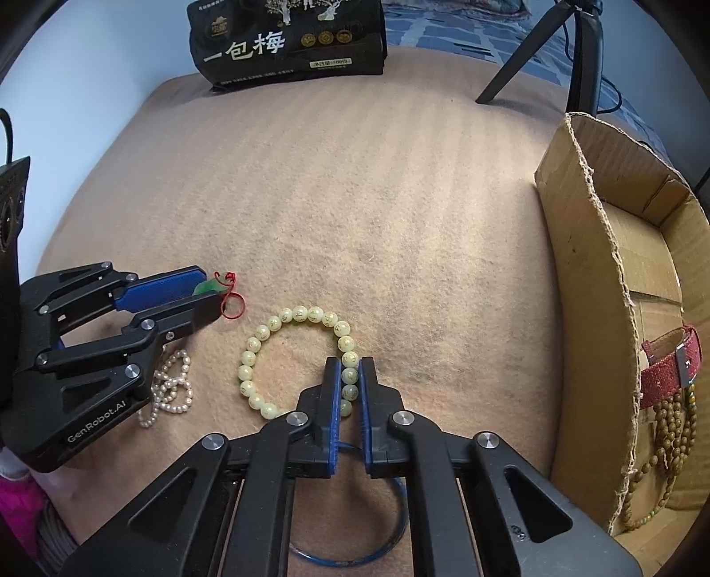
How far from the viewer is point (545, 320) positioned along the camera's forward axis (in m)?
0.115

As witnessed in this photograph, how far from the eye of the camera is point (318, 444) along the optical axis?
2.76 inches

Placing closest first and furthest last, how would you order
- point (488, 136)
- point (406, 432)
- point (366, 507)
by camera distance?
point (406, 432), point (366, 507), point (488, 136)

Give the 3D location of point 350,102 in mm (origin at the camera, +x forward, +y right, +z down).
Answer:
(206, 1, -176)

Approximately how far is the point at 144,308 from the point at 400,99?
0.260 meters

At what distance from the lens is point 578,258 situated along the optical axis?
91mm

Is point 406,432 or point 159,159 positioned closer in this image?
point 406,432

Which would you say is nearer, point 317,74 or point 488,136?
point 488,136

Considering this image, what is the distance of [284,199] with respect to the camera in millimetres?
165

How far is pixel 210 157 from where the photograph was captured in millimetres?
202

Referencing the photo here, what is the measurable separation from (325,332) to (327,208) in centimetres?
7.5

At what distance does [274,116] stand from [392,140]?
0.399ft

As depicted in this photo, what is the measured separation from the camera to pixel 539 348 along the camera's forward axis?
11.1 centimetres

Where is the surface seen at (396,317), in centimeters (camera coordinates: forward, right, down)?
(12.8, 2.2, 1.1)

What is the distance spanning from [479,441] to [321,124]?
0.235 metres

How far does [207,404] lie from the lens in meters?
0.122

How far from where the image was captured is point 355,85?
22.0 centimetres

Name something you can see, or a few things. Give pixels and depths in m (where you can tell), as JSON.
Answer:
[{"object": "bead bracelet", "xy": [284, 318]}, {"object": "cardboard box", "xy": [577, 266], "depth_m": 0.093}]
